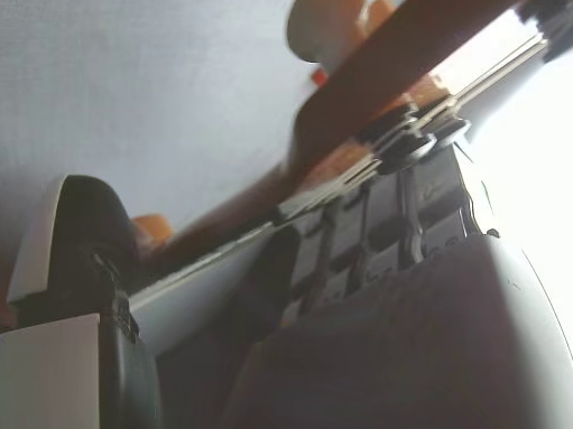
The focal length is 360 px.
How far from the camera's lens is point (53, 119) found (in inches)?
6.31

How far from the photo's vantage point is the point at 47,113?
0.157 m

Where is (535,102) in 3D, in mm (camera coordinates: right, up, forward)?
(207, 94, 291)

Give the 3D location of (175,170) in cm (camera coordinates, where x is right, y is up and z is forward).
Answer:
(-7.2, 2.8, 24.4)

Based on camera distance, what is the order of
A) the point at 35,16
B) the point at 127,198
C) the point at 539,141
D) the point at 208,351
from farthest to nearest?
the point at 208,351 → the point at 539,141 → the point at 127,198 → the point at 35,16

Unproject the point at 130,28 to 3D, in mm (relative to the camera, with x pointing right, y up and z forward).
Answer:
(-62, 74, 152)

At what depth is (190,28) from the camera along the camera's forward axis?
170 millimetres

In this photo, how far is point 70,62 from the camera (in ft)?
0.482

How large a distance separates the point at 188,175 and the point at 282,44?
4.14 inches

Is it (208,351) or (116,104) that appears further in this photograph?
(208,351)

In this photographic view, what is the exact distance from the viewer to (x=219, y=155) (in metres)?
0.264

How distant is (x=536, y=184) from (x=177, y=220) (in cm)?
31.6

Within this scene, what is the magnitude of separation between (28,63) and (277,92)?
0.146 meters

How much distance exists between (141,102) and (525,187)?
32.4 centimetres

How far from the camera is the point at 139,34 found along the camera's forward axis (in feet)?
0.513

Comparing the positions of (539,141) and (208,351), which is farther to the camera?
(208,351)

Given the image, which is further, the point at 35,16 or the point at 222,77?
the point at 222,77

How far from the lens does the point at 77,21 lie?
0.138m

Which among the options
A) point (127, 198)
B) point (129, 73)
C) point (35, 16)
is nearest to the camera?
point (35, 16)

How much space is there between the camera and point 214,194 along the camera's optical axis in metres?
0.304

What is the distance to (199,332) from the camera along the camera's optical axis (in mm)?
676

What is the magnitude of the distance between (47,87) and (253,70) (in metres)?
0.108

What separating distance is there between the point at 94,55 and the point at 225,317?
0.586 m
